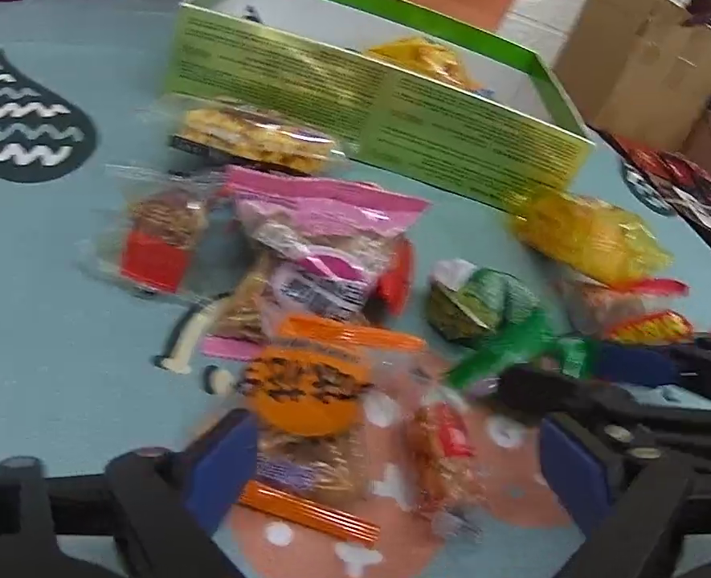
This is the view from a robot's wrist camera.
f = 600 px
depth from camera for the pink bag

8.7 inches

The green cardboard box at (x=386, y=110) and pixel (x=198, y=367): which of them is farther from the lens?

the green cardboard box at (x=386, y=110)

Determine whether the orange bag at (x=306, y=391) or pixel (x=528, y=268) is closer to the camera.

the orange bag at (x=306, y=391)

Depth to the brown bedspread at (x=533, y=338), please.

I can't spot any brown bedspread.

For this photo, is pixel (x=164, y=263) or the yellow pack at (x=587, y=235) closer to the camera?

pixel (x=164, y=263)

